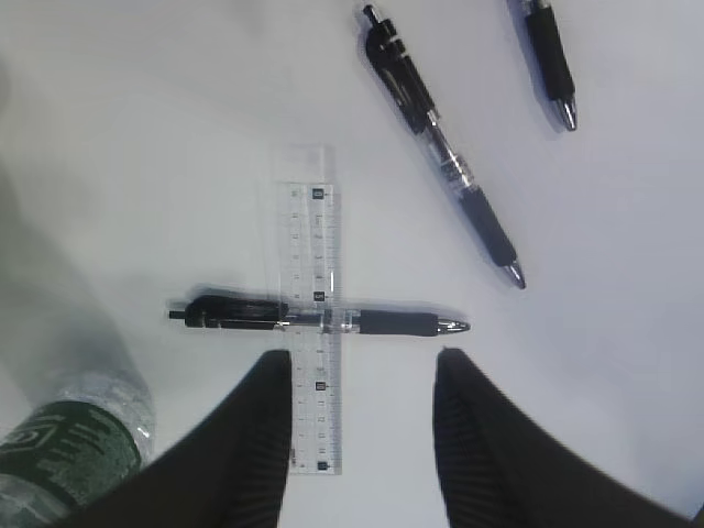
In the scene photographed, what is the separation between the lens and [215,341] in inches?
10.91

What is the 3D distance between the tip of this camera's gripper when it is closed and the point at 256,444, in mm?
38

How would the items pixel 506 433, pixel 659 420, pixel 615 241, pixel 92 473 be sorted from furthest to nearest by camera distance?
pixel 659 420, pixel 615 241, pixel 92 473, pixel 506 433

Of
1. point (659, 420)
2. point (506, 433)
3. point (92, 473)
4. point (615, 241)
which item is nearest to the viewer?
point (506, 433)

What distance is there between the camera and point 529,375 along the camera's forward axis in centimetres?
27.7

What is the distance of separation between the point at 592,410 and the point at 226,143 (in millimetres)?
227

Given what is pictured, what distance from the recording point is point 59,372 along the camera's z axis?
0.28 metres

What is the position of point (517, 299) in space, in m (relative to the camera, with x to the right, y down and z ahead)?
(0.081, 0.027, 0.268)

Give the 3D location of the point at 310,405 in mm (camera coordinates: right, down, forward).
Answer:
(-22, 84, 284)

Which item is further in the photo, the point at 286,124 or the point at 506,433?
the point at 286,124

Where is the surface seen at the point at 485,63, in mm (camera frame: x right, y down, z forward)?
(59, -81, 243)

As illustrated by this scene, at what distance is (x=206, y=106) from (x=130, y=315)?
11.2 cm

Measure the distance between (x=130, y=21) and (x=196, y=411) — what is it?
19.3 cm

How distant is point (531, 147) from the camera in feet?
0.82

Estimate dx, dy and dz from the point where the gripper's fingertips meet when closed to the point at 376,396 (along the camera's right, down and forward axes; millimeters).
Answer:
(10, 47, 162)

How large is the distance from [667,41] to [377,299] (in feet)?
0.57

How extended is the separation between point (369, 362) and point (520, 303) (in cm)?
8.2

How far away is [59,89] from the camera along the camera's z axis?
25.0 centimetres

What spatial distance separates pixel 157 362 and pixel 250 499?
0.22 metres

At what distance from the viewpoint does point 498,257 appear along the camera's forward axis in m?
0.26

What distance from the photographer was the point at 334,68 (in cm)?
24.5

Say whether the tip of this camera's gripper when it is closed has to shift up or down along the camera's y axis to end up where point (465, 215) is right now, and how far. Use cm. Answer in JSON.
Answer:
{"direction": "up", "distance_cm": 4.6}

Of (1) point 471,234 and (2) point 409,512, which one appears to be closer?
(1) point 471,234

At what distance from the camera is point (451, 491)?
0.341 feet

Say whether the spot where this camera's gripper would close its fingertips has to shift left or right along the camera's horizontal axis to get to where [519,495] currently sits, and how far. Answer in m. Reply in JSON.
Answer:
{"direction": "right", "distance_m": 0.018}

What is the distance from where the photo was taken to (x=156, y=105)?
251 millimetres
